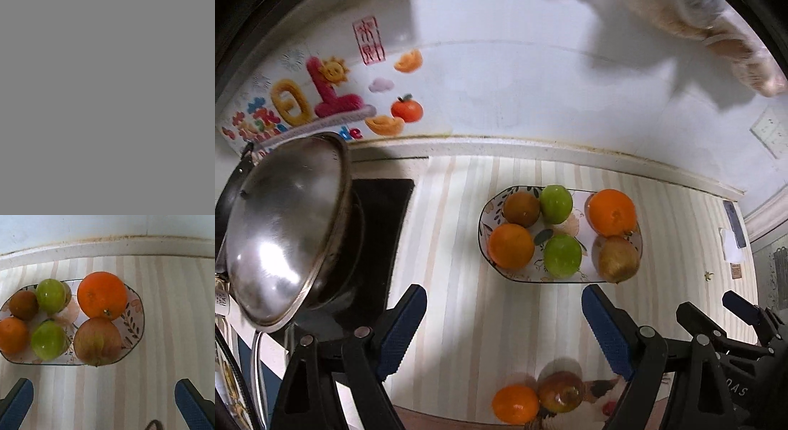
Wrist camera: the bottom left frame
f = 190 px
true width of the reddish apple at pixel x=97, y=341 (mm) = 64
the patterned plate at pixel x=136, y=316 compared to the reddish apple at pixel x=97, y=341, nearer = reddish apple
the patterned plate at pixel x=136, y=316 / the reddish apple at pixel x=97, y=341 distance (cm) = 9.9
